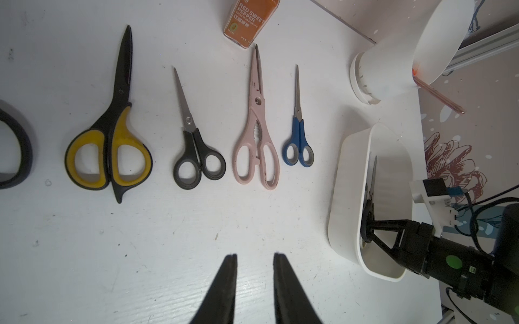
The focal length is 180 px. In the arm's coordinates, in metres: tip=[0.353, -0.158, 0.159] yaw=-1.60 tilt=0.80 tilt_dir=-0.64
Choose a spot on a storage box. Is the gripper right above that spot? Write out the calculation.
Storage box: at (345, 196)
Where the gripper would land: (194, 220)
Error right in the image ≈ 0.241 m
Error up in the image ≈ 0.023 m
Image right, in the arm's axes = (cos(yaw), sin(yaw)) = (cos(-1.60), sin(-1.60)) = (-0.029, -1.000)
Image up, in the arm's axes = (-sin(yaw), cos(yaw)) = (1.000, -0.029)
Move = error right × image right + error up × image up = 0.241 × (-0.029, -1.000) + 0.023 × (1.000, -0.029) = (0.016, -0.242) m
Goal = tip + move = (0.353, -0.158) + (0.016, -0.242) = (0.369, -0.400) m
Length of the move = √(0.016² + (-0.242)²) = 0.243 m
Lined up (within 0.02 m)? 0.243 ≥ 0.02, so no
